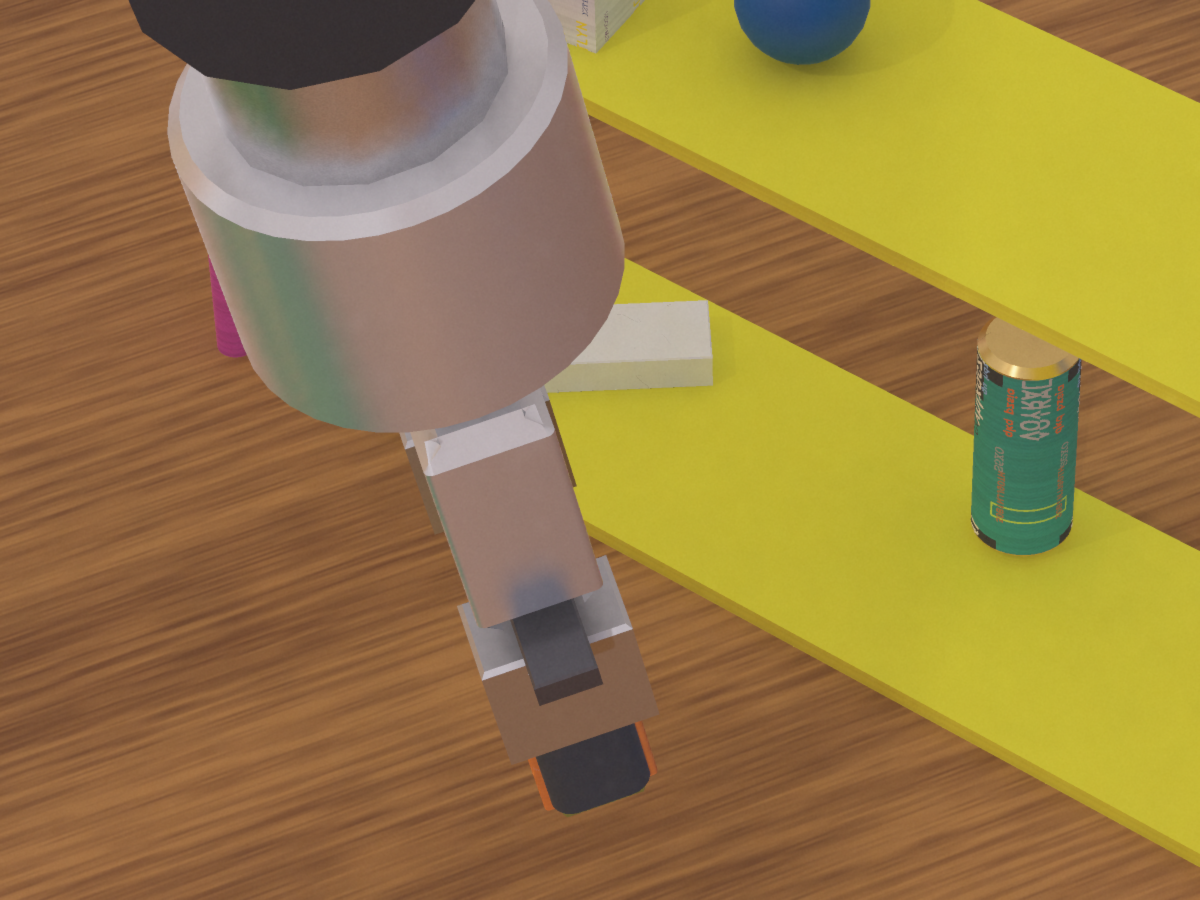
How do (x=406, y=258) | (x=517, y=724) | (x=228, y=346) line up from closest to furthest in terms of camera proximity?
(x=406, y=258)
(x=517, y=724)
(x=228, y=346)

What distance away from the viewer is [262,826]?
8.504ft

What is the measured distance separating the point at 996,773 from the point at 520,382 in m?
1.68

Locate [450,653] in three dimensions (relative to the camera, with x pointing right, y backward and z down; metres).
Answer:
(-0.077, -2.675, 0.105)

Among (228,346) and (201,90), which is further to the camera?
(228,346)

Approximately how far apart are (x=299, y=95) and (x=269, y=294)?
0.05m

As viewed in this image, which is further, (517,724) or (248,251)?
(517,724)

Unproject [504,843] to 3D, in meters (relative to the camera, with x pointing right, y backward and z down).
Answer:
(-0.047, -2.580, 0.195)

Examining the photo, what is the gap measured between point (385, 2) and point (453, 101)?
4.4 cm

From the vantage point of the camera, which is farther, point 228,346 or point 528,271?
point 228,346

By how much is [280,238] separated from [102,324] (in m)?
1.96

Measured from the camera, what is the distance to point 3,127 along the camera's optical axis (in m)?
2.98

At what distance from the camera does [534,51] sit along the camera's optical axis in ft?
3.05

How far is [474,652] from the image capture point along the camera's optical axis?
3.272 feet

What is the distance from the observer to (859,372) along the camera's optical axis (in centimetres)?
282.1

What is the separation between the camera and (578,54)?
2.55 meters

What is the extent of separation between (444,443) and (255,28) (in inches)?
4.44

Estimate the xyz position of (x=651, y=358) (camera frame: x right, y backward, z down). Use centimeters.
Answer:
(2.8, -278.7, -4.9)

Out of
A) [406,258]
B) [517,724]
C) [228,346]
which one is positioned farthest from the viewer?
[228,346]

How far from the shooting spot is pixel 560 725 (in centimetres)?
100.8

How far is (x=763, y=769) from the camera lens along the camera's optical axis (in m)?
2.61

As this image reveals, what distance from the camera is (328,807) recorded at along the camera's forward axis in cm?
260.0

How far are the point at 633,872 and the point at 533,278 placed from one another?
1647 mm
